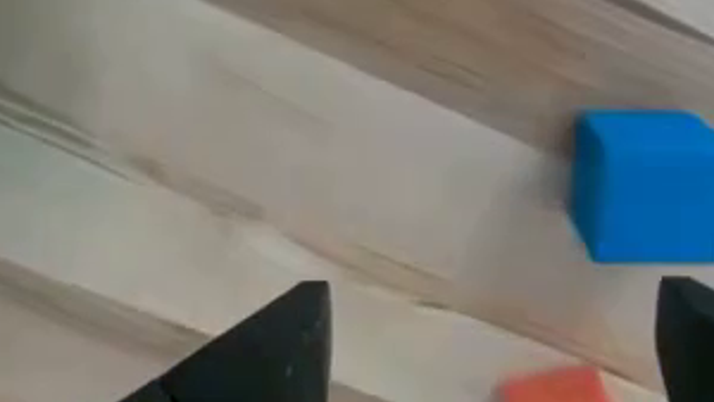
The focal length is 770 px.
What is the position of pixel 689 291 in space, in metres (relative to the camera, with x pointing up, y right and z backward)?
(-0.012, 0.043, -0.096)

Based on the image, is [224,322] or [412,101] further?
[224,322]

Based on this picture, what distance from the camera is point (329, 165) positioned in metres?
0.203

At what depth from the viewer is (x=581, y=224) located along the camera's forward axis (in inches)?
7.48

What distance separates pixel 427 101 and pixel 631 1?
56 mm

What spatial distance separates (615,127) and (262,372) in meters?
0.131

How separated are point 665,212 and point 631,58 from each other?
4.2cm

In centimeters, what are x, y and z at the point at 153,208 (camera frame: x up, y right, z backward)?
(-0.2, -5.3, -21.0)

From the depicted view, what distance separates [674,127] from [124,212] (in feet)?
0.470

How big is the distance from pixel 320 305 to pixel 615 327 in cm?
14.2

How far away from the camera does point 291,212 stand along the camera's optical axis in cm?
20.8

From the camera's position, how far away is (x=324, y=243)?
21.1 cm

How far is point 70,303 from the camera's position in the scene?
0.222m

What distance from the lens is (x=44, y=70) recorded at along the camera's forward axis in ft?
0.648

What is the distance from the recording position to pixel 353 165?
0.202 meters

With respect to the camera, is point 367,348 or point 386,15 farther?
point 367,348

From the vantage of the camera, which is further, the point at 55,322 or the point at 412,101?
the point at 55,322

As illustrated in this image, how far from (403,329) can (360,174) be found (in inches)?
1.89

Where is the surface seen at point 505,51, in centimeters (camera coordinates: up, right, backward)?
(3.7, 3.7, -18.9)

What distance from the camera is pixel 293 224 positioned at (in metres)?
0.210

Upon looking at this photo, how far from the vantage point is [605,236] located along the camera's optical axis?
174 mm
